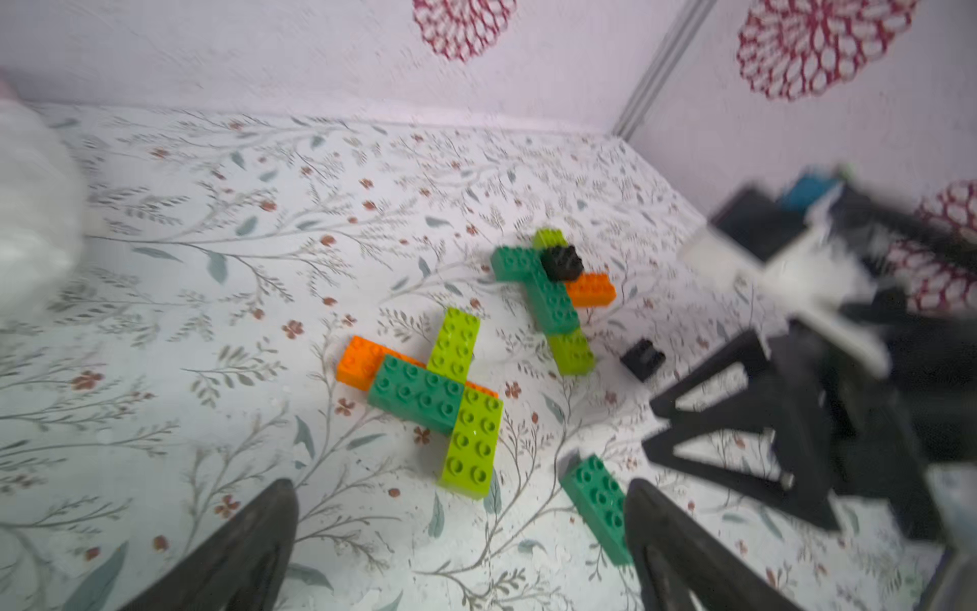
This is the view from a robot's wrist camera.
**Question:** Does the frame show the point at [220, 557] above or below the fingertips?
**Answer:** In the frame, the point at [220, 557] is below the fingertips.

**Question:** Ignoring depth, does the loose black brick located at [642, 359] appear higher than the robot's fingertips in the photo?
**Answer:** Yes.

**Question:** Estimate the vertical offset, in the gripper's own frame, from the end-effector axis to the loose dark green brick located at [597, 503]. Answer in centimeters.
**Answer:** It's 14.9 centimeters down in the gripper's frame.

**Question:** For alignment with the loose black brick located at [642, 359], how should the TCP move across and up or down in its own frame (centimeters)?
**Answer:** Shift 18.3 centimeters right and 12.0 centimeters down.

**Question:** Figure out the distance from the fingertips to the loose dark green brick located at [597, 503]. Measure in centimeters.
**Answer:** About 20.3 centimeters.

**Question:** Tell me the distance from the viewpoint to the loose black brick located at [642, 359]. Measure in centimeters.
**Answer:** Approximately 35.2 centimeters.

